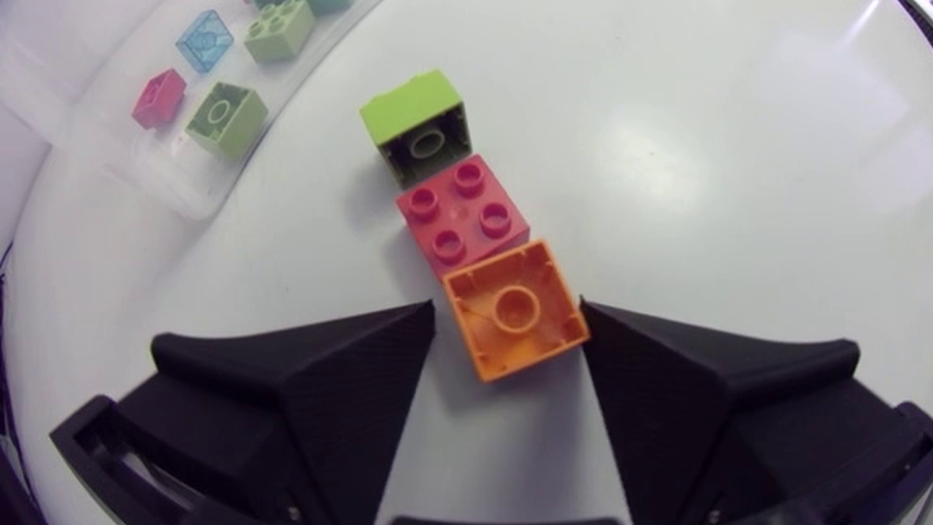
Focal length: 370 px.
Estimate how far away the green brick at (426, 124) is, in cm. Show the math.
True size ~ 3.2 cm
Edge pixels: (377, 149), (464, 105)
Size in the image = sqrt((464 - 377)**2 + (149 - 105)**2) = 97 px
Distance = focal length * true size / size in the image = 370 * 3.2 / 97 = 12.2 cm
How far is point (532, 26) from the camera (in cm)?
17.2
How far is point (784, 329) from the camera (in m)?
0.110
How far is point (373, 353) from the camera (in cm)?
6.7
